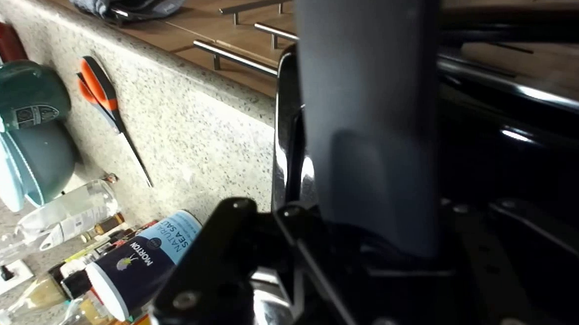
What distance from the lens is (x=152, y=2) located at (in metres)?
0.640

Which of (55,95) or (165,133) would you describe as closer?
(165,133)

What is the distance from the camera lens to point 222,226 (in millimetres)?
115

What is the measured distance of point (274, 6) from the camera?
0.707m

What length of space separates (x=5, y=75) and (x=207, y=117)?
1.271ft

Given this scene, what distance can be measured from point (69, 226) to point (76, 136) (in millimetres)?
167

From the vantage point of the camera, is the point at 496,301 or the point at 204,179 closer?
the point at 496,301

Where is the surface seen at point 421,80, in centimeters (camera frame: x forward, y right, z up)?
(8.8, 3.2, 2.0)

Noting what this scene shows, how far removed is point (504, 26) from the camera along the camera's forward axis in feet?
0.644

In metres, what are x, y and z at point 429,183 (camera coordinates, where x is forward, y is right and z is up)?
(0.101, 0.039, -0.006)

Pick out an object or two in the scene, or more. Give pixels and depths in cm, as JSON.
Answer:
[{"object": "salt can", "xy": [148, 255], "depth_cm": 47.3}, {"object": "dark handle", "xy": [371, 88], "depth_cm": 9.5}, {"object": "counter", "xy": [198, 152], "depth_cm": 44.0}]

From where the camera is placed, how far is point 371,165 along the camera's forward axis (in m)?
0.106

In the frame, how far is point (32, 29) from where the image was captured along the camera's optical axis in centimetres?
61.2

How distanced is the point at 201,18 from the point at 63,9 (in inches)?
8.05

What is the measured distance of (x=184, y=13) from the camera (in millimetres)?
660

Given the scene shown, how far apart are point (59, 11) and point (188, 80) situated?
0.989ft

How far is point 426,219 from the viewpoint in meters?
0.106

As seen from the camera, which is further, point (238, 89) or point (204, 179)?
point (204, 179)
